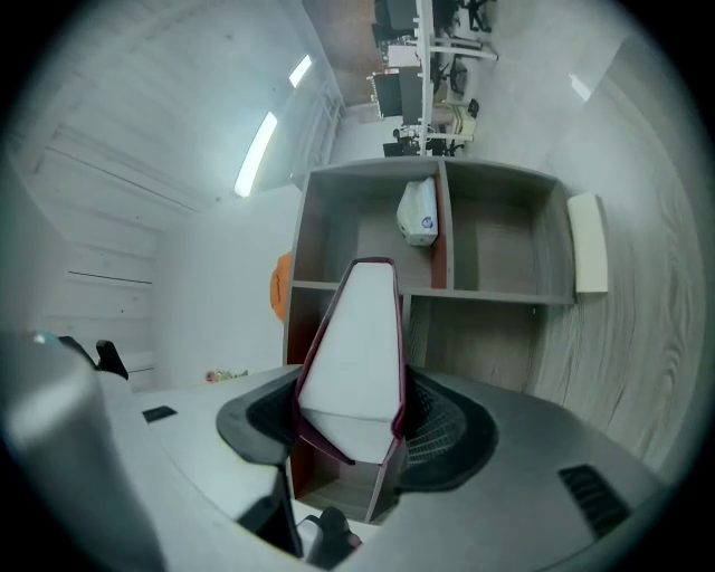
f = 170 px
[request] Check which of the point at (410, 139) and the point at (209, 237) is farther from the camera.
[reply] The point at (410, 139).
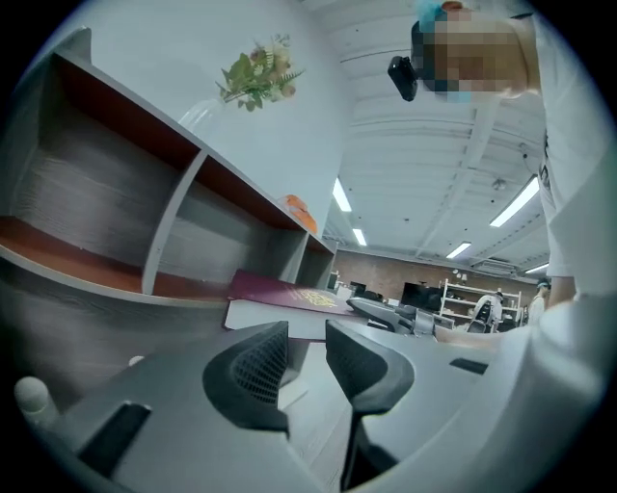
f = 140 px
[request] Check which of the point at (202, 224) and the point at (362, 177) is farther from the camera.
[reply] The point at (362, 177).
